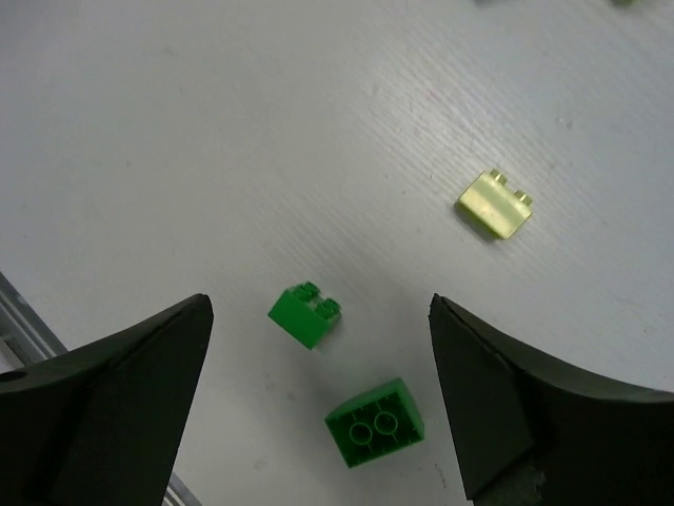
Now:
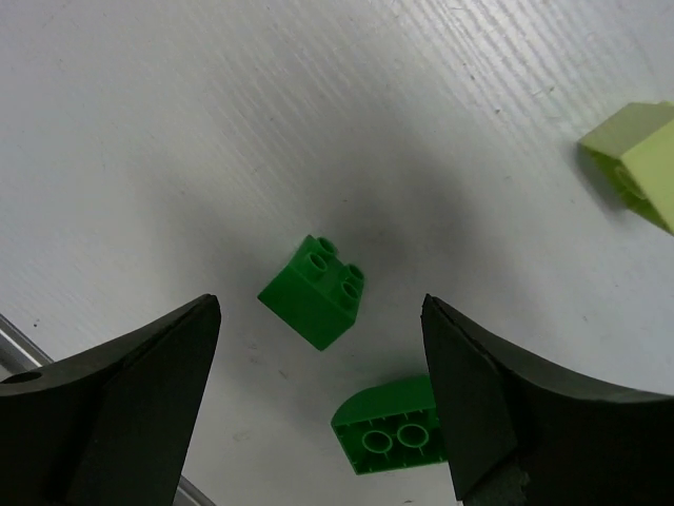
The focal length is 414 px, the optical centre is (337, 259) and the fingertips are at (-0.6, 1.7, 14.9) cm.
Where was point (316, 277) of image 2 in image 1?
[304, 299]
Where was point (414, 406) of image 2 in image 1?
[382, 394]
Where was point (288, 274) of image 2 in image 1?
[285, 297]
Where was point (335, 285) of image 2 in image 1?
[317, 304]
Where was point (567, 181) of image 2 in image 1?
[454, 227]
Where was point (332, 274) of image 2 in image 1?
[316, 301]
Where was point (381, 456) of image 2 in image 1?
[365, 448]
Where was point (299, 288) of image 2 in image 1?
[293, 304]
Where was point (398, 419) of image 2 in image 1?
[373, 408]
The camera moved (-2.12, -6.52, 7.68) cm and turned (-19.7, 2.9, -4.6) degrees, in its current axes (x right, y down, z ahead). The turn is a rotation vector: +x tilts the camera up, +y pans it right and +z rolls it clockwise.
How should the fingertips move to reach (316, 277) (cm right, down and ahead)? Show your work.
Same point in image 1: (304, 299)
Lens distortion: small
With the camera's turn undone = (304, 299) rotated by (19.7, -2.9, 4.6) degrees = (284, 151)
Shift in y = 151 - 277 = -126 px
Pixels from centre = 151 - 259 = -108 px
Depth = (focal length × move down - pixels from centre × move ahead) / shift = (414 × (-6.52) - (-108) × 7.68) / (-126) = (-2699.28 - (-829.44)) / (-126) = -1869.84 / (-126) = 14.8 cm
Right of the camera = (x - centre x) × depth / focal length = (316 - 337) × 14.8 / 414 = -0.8 cm
Down from the camera = (y - centre y) × depth / focal length = (277 - 259) × 14.8 / 414 = 0.6 cm
From the fingertips = (right, down, depth) - fingertips = (-0.8, 0.6, 14.8) - (-0.6, 1.7, 14.9) = (-0.2, -1.1, -0.1) cm
Would closing now pinch that exact spot? maybe
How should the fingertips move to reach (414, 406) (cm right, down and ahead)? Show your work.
Same point in image 1: (382, 394)
Lens distortion: small
With the camera's turn undone = (382, 394) rotated by (19.7, -2.9, 4.6) degrees = (354, 249)
Shift in y = 249 - 406 = -157 px
Pixels from centre = 249 - 259 = -10 px
Depth = (focal length × move down - pixels from centre × move ahead) / shift = (414 × (-6.52) - (-10) × 7.68) / (-157) = (-2699.28 - (-76.8)) / (-157) = -2622.48 / (-157) = 16.7 cm
Right of the camera = (x - centre x) × depth / focal length = (414 - 337) × 16.7 / 414 = 3.1 cm
Down from the camera = (y - centre y) × depth / focal length = (406 - 259) × 16.7 / 414 = 5.9 cm
From the fingertips = (right, down, depth) - fingertips = (3.1, 5.9, 16.7) - (-0.6, 1.7, 14.9) = (3.7, 4.2, 1.8) cm
Would closing now pinch that exact spot? no
